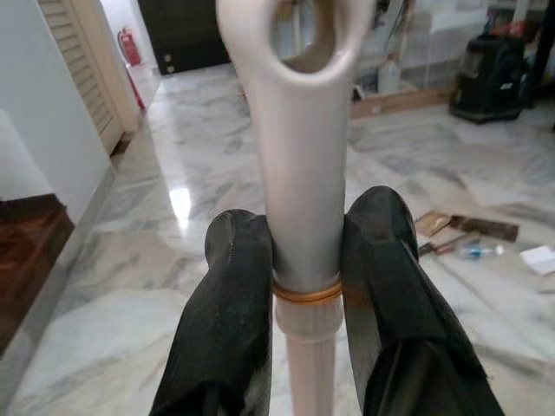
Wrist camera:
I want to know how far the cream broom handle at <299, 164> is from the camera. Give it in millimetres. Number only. 76
